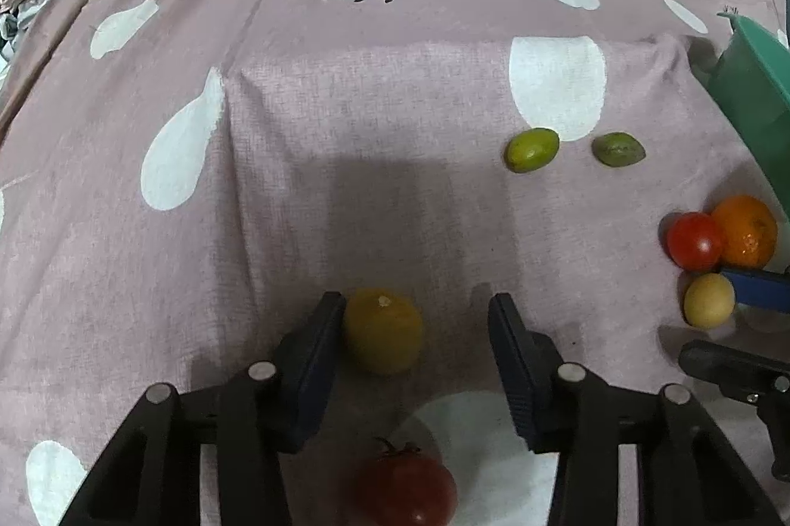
how far away is the yellow tomato from the camera in this shot
Roughly is fine.
Answer: 10 cm
With the gripper opened to 1.1 cm, will the yellow tomato fit between the fingers? (Y/N)
Answer: N
